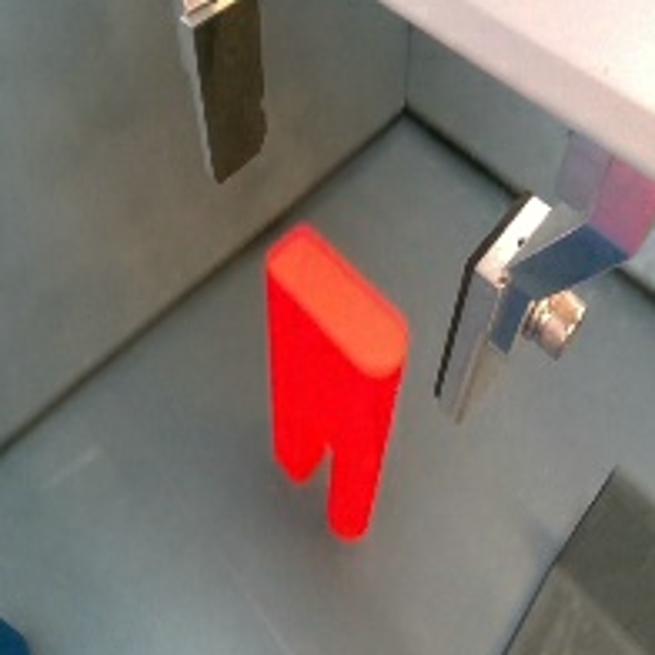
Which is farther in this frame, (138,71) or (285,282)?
(138,71)

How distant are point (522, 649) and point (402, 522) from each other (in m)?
0.06

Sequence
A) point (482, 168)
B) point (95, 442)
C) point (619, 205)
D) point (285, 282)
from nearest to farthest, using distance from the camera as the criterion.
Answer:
point (619, 205) → point (285, 282) → point (95, 442) → point (482, 168)

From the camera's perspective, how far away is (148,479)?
0.24m

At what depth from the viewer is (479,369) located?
13.0cm

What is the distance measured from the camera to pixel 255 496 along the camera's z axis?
243mm

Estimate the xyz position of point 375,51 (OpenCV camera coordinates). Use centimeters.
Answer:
(3.3, -14.1, 36.1)

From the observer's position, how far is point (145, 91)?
274 mm

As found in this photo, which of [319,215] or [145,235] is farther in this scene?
[319,215]

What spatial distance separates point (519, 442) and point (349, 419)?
0.412 ft

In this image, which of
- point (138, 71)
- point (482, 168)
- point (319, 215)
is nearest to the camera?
point (138, 71)

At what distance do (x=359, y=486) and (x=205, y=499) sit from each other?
8.0cm

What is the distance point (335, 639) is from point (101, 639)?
97mm

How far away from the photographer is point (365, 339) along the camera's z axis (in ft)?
0.53

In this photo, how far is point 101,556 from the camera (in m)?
0.23

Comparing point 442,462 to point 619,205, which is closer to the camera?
point 619,205

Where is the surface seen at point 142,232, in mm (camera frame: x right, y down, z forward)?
(-98, -38, 274)

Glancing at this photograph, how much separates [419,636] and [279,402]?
3.74 inches

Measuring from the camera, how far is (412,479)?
25.1cm

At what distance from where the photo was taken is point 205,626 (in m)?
0.21

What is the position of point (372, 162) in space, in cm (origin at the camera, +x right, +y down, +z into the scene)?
(3.1, -8.5, 36.1)

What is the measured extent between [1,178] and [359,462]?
19.1 centimetres

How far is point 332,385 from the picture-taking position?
176 millimetres
